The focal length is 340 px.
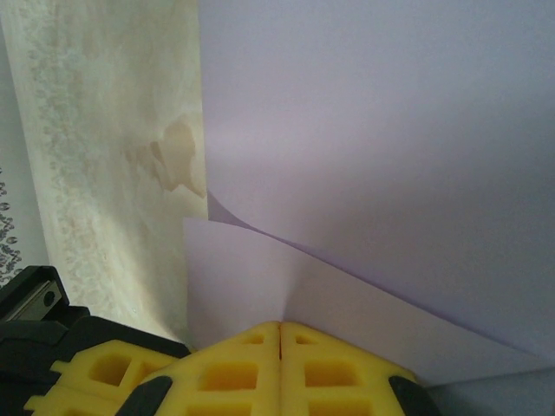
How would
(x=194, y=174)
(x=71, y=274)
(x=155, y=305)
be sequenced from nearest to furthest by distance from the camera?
(x=194, y=174) < (x=155, y=305) < (x=71, y=274)

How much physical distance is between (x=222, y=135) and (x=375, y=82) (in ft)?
0.177

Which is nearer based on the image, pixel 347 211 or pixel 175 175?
pixel 347 211

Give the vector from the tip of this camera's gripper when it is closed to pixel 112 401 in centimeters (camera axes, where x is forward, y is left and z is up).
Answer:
(0.1, 4.7, -1.8)

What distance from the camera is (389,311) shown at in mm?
69

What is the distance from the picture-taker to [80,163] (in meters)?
0.256

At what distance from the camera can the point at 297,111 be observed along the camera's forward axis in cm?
7.8

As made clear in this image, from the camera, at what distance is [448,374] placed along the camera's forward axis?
0.062m

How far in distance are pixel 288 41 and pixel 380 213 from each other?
0.044m

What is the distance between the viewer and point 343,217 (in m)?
0.074

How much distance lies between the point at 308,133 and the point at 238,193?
0.034m

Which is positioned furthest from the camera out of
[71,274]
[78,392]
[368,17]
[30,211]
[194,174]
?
[30,211]

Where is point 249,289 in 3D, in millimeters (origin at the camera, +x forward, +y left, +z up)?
(108, 9, -25)

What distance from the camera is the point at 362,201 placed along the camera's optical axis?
0.069 metres

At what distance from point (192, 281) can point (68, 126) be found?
0.673ft

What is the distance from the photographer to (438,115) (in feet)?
0.180

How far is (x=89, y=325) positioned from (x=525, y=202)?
125 mm

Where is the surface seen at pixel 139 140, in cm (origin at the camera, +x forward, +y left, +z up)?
(15.6, 6.3, 3.3)

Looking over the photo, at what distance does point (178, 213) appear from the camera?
13.8 cm

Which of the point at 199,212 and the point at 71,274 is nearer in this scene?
the point at 199,212

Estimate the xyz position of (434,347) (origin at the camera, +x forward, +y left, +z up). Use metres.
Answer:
(0.063, -0.029, -0.025)

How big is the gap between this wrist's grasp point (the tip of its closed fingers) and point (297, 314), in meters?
0.009

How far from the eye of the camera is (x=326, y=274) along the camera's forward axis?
81 mm

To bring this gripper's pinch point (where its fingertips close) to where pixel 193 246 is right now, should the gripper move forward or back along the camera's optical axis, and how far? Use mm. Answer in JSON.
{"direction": "forward", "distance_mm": 39}

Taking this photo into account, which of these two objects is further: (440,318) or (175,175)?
(175,175)

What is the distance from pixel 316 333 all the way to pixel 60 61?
0.896ft

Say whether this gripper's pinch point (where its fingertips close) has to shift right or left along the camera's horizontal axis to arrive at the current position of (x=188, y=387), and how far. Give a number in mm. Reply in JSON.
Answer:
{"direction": "left", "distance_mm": 17}
